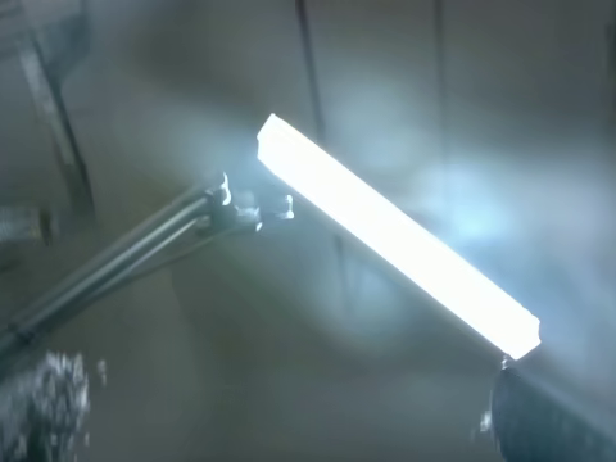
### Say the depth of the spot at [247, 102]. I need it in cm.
approximately 199 cm

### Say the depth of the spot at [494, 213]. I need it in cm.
approximately 175 cm

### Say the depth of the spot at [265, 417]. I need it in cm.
approximately 219 cm

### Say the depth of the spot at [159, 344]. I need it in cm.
approximately 224 cm

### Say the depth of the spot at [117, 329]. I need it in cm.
approximately 229 cm

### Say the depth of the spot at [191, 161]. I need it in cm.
approximately 213 cm

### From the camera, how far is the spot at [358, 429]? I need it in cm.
approximately 211 cm

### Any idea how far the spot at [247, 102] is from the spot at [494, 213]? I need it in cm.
approximately 122 cm

